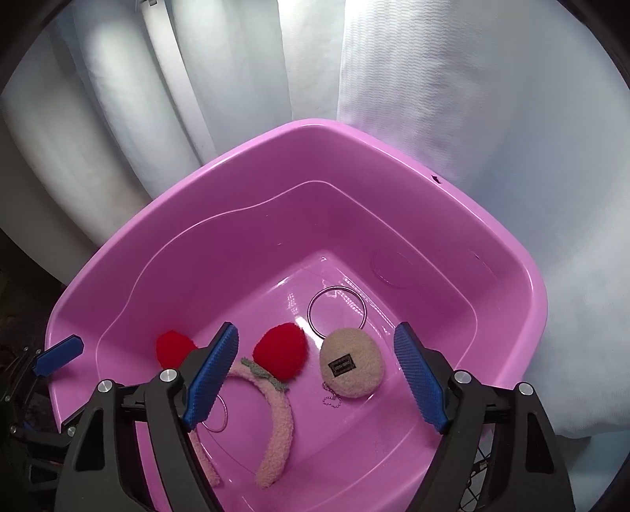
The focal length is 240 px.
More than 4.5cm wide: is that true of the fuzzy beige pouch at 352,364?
yes

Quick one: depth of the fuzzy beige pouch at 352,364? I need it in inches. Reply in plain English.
The distance from the camera to the fuzzy beige pouch at 352,364 is 8.9in.

